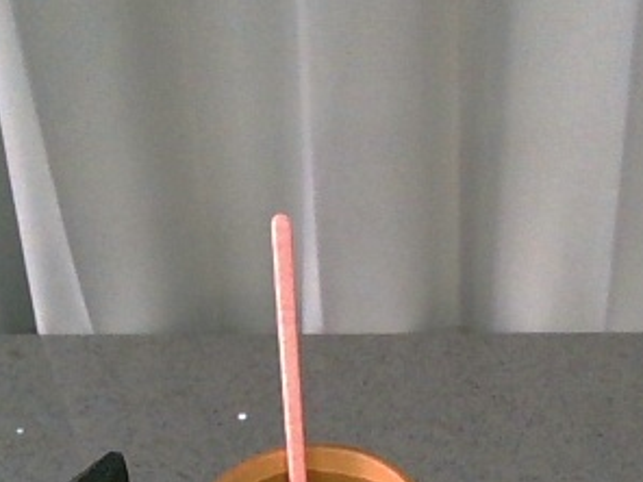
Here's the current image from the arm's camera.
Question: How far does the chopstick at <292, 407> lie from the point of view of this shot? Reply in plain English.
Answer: Approximately 12.8 inches.

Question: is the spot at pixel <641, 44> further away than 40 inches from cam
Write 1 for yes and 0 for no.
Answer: 0

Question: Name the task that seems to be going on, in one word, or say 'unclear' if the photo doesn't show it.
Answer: Unclear

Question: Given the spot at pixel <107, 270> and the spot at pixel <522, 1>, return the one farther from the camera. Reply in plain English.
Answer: My answer is the spot at pixel <107, 270>.

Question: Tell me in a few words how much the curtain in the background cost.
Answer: Can't tell from a photo

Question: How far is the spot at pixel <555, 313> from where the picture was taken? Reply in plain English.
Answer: Around 24.7 inches.

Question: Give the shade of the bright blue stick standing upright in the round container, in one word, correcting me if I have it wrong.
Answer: Pink

